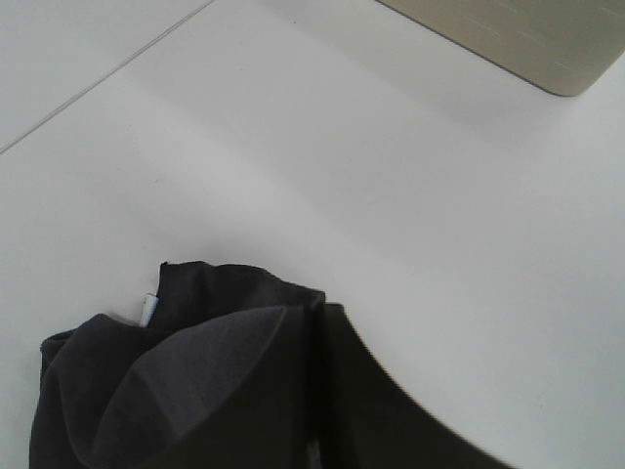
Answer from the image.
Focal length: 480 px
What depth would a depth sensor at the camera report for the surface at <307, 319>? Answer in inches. About 4.2 inches
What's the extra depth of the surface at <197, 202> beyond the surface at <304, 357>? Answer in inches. About 13.0 inches
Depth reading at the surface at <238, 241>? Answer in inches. About 16.0 inches
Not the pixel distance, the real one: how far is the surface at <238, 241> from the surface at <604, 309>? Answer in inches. About 11.9 inches
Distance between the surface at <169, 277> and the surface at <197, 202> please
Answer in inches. About 2.8 inches
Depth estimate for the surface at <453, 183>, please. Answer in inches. About 17.3 inches
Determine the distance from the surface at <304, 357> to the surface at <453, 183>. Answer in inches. About 14.8 inches
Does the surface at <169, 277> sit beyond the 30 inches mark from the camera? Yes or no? No
